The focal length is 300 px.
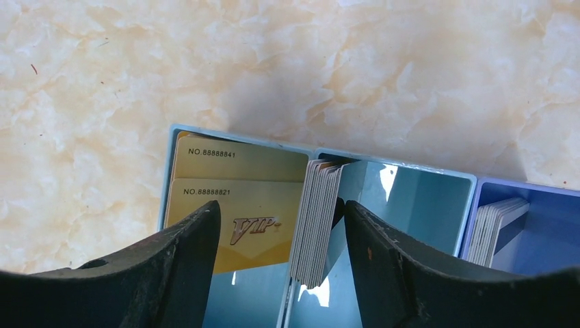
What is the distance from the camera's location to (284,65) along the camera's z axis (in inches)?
8.24

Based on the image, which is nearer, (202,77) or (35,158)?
(202,77)

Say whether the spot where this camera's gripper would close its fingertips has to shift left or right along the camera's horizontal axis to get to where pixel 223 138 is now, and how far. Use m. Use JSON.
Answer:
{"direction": "left", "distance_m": 0.030}

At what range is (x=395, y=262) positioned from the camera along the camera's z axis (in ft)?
0.27

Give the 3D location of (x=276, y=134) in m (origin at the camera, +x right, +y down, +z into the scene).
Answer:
(-0.010, -0.023, 0.215)

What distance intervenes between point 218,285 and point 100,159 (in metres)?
0.14

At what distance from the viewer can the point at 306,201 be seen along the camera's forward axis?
0.13 meters

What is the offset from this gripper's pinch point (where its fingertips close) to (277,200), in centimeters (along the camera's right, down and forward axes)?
(-0.4, 0.0, 2.8)

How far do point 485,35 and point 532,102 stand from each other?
5.4 centimetres

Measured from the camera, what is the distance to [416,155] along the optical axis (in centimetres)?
20.5

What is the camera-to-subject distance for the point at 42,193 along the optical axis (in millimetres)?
242

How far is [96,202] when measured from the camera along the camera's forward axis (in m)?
0.24

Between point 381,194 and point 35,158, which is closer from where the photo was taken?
point 381,194

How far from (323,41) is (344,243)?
0.14m

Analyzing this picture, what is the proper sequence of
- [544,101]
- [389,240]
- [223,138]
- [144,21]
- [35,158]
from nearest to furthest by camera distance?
[389,240] → [223,138] → [544,101] → [144,21] → [35,158]

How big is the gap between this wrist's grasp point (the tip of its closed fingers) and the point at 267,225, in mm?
34

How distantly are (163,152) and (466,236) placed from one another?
0.673 feet

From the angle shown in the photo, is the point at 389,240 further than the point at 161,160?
No

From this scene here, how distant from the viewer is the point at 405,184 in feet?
0.67

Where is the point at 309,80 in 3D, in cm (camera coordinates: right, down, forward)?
(1.4, -6.0, 20.8)

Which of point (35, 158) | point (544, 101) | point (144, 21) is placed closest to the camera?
point (544, 101)

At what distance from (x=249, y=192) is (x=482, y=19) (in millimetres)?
188

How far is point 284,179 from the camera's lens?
0.578 ft

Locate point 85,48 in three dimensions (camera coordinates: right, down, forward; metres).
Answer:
(-0.158, -0.090, 0.225)

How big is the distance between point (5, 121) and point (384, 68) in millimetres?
301

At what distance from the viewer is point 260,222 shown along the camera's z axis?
17.4 cm

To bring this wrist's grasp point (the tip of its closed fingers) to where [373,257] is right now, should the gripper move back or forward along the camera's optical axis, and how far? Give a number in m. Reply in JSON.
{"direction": "back", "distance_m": 0.048}
